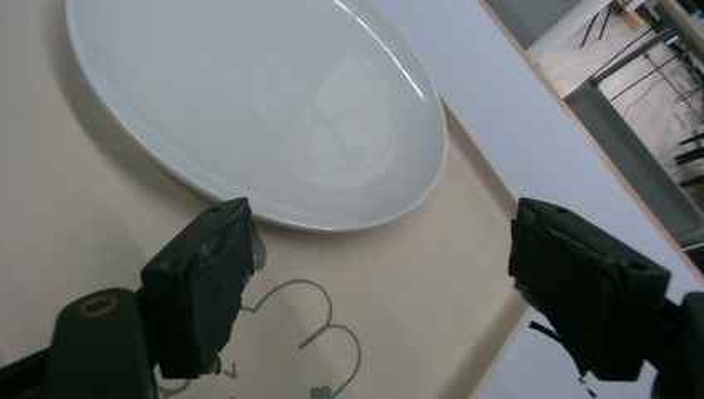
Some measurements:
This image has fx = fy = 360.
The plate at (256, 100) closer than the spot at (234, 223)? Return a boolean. false
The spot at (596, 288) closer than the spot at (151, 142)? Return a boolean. true
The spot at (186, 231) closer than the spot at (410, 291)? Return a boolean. true
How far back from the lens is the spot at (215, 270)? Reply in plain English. The camera is 72 millimetres from the spot at (215, 270).
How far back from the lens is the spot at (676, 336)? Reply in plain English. Roughly 62 millimetres from the viewpoint.
